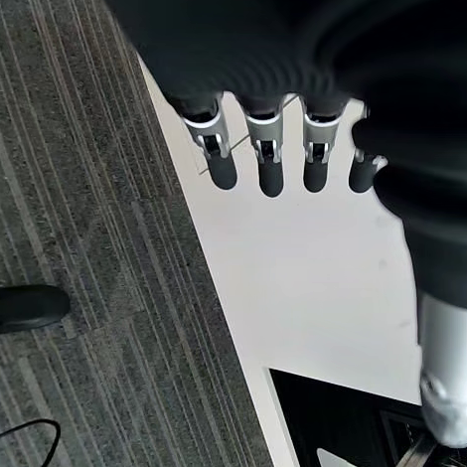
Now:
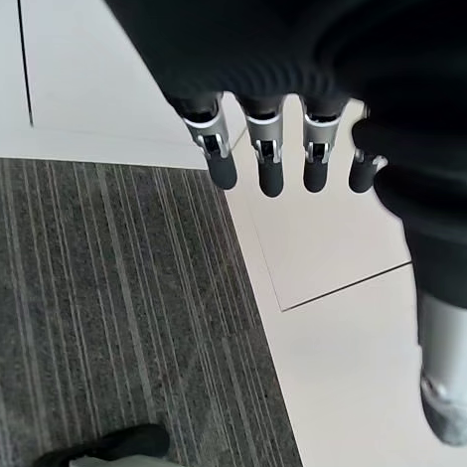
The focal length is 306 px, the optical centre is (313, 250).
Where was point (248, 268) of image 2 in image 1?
[164, 128]
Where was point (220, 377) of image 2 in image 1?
[130, 241]
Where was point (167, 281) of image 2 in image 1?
[52, 128]
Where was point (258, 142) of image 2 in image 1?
on the gripper
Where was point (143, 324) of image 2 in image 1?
[24, 174]
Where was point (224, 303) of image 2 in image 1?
[131, 163]
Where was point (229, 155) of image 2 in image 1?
on the gripper
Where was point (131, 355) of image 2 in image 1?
[11, 207]
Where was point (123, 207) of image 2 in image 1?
out of view
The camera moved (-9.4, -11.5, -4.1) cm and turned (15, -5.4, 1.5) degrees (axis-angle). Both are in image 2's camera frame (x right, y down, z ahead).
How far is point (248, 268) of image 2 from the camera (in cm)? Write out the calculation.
Same point in image 1: (164, 128)
Lens distortion: small
With the camera's turn undone = (164, 128) rotated by (-15, 5.4, -1.5) degrees = (204, 220)
Shift in y = 220 - 268 = -48 px
Pixels from centre = 220 - 250 = -30 px
Depth = (focal length × move down - pixels from centre × move ahead) / shift = (306 × (-11.5) - (-30) × (-4.1)) / (-48) = (-3519 - 123) / (-48) = -3642 / (-48) = 75.9 cm
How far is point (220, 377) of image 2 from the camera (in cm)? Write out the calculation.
Same point in image 1: (130, 241)
Lens distortion: small
With the camera's turn undone = (130, 241) rotated by (-15, 5.4, -1.5) degrees = (164, 325)
Shift in x = 164 - 220 = -56 px
Pixels from centre = 164 - 313 = -149 px
Depth = (focal length × move right - pixels from centre × move ahead) / shift = (306 × (-9.4) - (-149) × (-4.1)) / (-56) = (-2876.4 - 610.9) / (-56) = -3487.3 / (-56) = 62.3 cm
